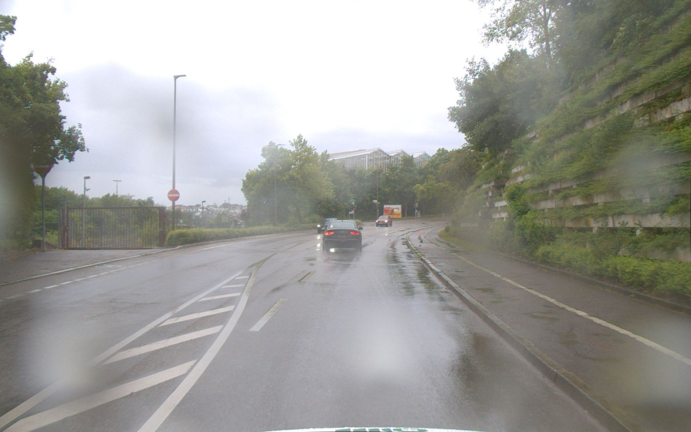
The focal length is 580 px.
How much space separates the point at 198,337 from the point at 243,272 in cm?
825

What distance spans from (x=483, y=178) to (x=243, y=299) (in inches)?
1047

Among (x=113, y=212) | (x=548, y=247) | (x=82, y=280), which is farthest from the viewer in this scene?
(x=113, y=212)

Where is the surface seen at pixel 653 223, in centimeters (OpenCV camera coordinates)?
(608, 21, 1171)

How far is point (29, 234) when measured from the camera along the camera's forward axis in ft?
68.1

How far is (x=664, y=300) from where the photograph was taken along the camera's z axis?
8.79 meters

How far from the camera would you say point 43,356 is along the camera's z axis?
19.6 ft

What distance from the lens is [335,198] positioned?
75.8 metres

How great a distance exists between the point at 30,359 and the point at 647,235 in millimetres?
11132

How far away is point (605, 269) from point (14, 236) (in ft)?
62.9

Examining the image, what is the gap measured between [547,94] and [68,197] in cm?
2159

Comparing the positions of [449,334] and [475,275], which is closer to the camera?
[449,334]

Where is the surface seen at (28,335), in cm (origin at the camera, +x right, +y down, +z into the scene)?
(-387, 141, 698)

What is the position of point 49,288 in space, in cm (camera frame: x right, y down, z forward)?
(-583, 140, 1121)

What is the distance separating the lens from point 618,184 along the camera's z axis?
13.2 m

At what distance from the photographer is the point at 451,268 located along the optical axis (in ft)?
50.6

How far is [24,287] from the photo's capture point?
449 inches

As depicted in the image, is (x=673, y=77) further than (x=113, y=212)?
No

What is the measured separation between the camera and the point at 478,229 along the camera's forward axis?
1259 inches

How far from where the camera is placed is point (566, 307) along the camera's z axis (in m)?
8.74

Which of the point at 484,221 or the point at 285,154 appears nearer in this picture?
the point at 484,221

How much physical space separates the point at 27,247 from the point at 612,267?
18.5m

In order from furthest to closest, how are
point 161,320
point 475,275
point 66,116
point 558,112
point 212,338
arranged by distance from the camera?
point 558,112, point 66,116, point 475,275, point 161,320, point 212,338
